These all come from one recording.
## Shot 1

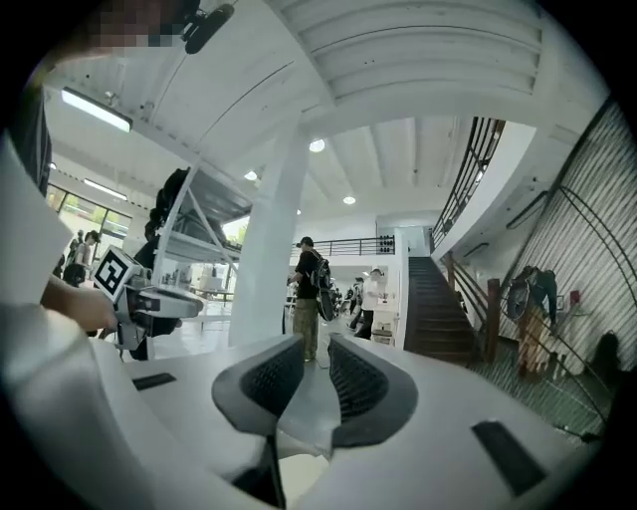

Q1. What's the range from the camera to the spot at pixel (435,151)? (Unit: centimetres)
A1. 394 cm

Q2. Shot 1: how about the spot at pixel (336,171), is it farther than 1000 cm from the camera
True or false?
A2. False

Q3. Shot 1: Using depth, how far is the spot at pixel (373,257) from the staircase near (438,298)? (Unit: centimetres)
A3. 345 cm

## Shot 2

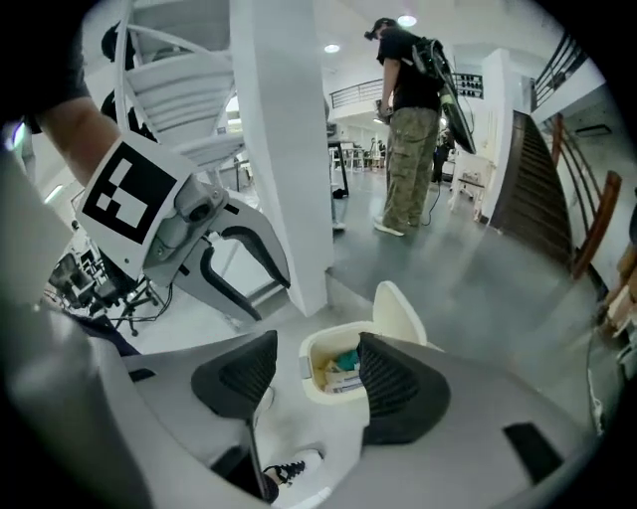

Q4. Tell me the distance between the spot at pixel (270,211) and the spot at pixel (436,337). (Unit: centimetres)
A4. 88 cm

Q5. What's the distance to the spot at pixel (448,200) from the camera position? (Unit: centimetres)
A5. 190 cm

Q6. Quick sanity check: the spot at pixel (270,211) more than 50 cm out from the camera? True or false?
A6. True

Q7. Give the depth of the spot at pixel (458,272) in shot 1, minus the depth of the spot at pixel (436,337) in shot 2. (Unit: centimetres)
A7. 255 cm

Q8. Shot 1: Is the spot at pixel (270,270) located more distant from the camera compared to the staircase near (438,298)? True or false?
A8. False

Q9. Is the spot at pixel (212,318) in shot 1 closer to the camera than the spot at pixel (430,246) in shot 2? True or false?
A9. True

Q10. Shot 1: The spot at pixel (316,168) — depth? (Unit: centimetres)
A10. 538 cm

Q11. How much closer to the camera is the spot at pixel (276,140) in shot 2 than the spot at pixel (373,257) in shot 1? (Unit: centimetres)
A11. 592 cm

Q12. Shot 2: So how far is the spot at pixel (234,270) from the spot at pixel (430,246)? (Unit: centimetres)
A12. 158 cm

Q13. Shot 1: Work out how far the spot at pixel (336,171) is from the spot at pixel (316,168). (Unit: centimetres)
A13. 80 cm

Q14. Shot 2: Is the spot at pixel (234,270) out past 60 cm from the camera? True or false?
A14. True

